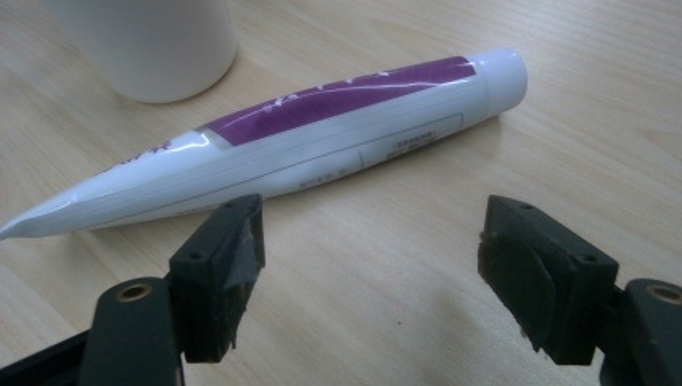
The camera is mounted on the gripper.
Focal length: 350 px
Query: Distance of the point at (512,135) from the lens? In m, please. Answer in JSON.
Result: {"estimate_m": 0.157}
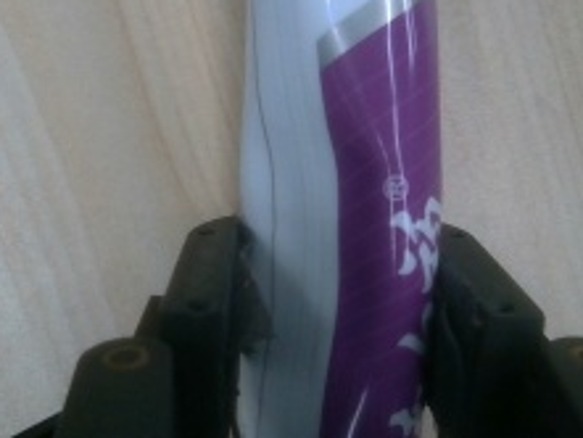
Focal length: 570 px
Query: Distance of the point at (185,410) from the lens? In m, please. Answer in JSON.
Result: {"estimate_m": 0.074}
